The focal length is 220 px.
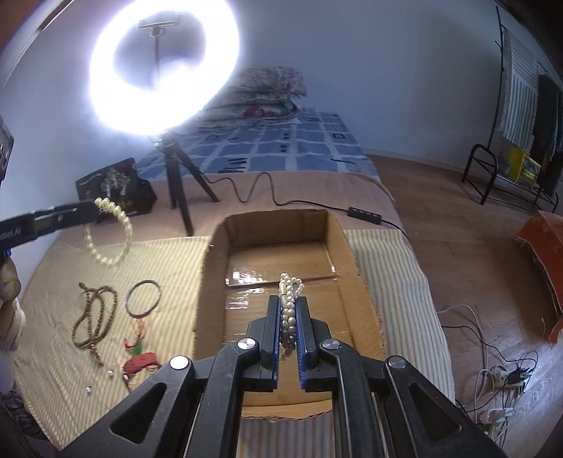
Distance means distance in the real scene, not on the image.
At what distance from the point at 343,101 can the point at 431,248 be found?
3.828ft

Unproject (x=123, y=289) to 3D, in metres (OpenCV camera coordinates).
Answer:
(-0.277, 0.077, 0.295)

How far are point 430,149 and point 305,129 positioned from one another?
1228mm

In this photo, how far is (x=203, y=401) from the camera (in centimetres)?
4.5

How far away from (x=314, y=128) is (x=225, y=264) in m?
0.922

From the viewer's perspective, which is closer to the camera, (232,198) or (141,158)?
(232,198)

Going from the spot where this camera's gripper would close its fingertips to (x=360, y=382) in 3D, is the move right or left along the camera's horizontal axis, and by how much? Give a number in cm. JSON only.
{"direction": "right", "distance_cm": 2.3}

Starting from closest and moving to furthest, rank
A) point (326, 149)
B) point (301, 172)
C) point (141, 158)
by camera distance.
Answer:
point (301, 172) < point (326, 149) < point (141, 158)

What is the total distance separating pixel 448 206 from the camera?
1014 millimetres

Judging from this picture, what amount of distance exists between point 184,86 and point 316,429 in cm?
48.2

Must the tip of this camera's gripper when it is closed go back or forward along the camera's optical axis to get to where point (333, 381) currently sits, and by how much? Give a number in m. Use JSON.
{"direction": "back", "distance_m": 0.066}

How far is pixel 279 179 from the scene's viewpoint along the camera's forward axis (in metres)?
0.522

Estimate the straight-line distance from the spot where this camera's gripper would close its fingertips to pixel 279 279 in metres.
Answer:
0.170

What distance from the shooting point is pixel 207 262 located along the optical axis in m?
0.258

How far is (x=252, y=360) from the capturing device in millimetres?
71

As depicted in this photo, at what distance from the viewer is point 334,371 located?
0.066 metres

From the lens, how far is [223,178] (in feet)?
1.791

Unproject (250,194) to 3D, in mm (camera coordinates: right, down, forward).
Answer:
(-75, -114, 480)

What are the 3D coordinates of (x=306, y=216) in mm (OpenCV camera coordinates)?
(35, -42, 321)

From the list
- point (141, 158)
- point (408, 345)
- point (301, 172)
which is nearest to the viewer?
point (408, 345)

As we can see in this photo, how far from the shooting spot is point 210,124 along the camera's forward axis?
98.9 cm

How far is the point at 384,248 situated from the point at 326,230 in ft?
0.356

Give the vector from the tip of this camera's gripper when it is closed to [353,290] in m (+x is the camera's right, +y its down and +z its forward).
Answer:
(0.082, 0.018, 0.115)

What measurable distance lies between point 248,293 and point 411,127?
68.86 inches

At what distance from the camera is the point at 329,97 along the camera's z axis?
49.37 inches

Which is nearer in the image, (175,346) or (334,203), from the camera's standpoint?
(175,346)

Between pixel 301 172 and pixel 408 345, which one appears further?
pixel 301 172
